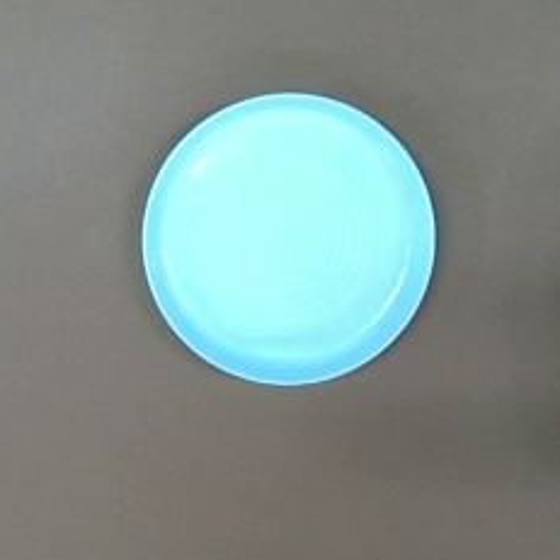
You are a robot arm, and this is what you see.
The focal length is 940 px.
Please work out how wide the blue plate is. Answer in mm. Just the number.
186

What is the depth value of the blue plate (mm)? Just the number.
607

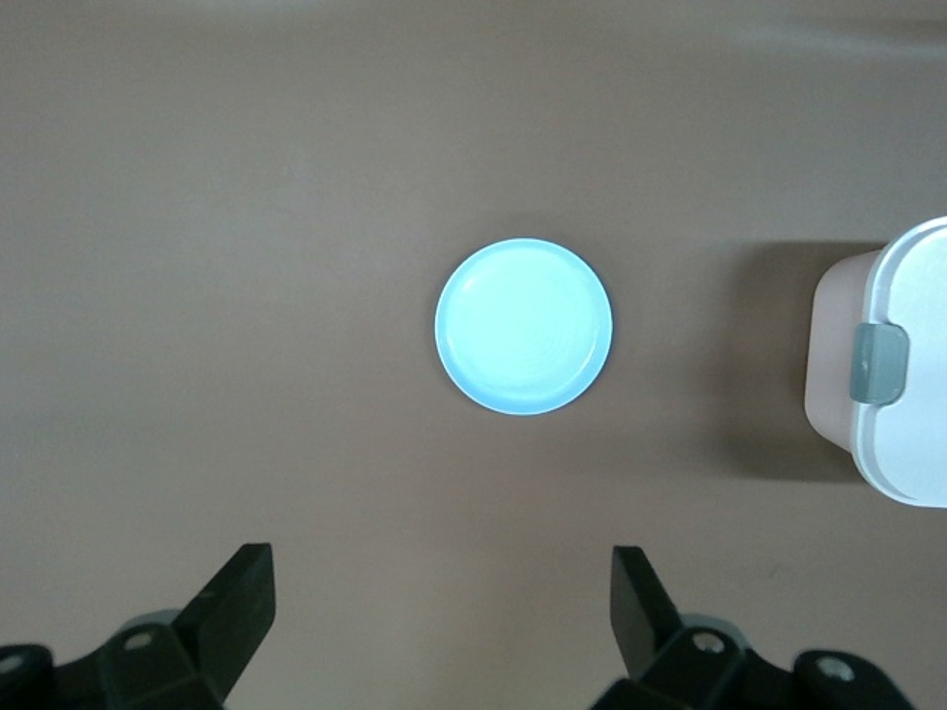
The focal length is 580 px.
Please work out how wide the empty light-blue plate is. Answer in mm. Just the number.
187

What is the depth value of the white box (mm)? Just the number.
464

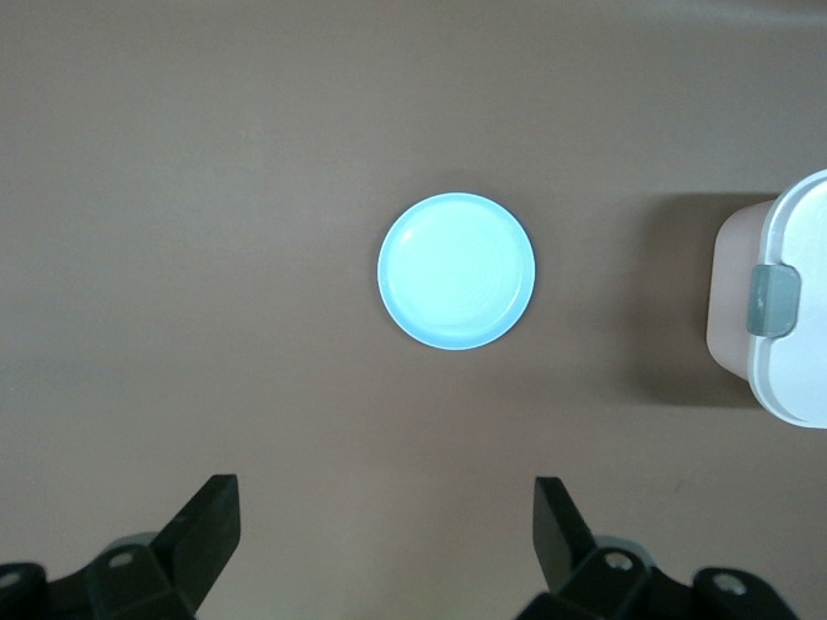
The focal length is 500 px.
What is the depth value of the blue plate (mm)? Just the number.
603

